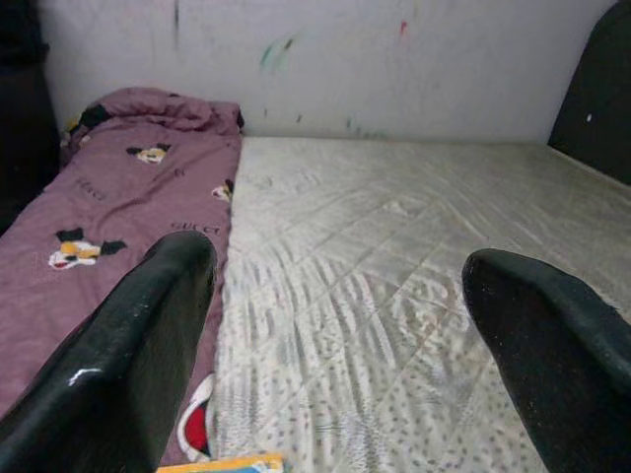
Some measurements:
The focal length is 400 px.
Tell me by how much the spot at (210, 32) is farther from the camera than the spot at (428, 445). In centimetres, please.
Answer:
75.8
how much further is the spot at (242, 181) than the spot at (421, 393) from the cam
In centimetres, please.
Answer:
52.5
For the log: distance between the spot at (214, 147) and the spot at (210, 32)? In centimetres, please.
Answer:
38.3
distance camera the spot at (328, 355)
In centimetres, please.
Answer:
58.7
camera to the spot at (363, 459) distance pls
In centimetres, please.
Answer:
45.9
